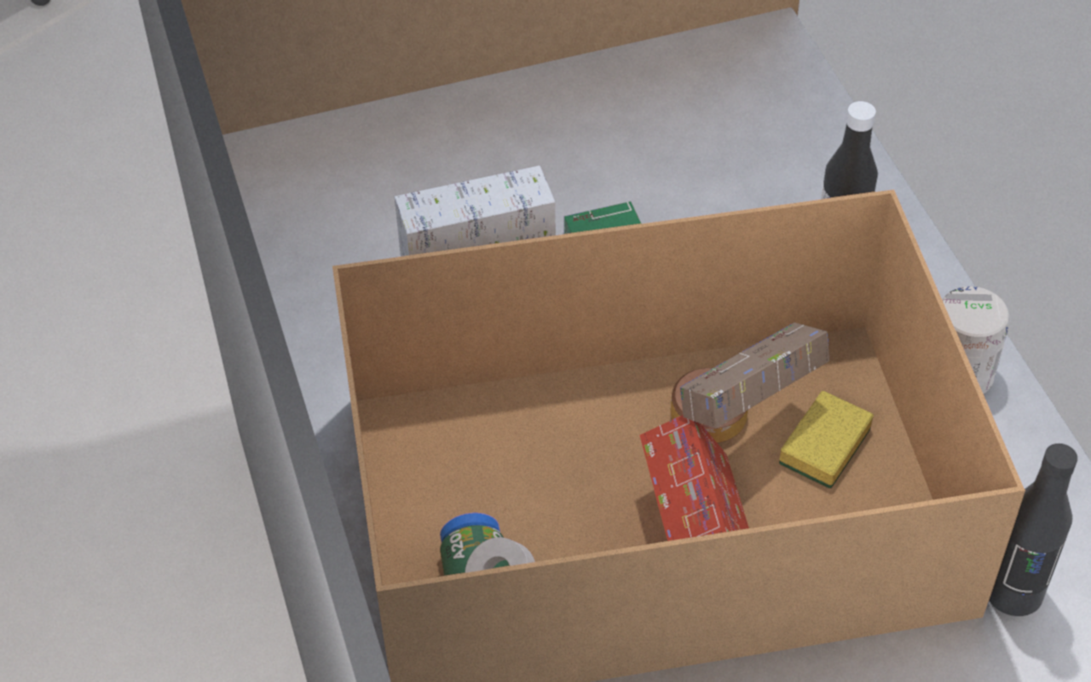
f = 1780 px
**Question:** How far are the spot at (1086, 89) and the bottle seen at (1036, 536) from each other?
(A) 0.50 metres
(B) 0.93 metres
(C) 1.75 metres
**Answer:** C

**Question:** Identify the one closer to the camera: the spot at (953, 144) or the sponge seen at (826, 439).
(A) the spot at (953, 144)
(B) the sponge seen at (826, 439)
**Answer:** B

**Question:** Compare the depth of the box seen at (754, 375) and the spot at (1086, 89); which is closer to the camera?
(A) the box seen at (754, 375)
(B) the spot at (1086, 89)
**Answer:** A

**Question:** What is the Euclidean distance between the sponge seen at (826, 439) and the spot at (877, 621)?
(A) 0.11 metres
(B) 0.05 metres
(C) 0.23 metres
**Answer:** C

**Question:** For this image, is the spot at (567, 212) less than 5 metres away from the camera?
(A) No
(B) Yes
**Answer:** B

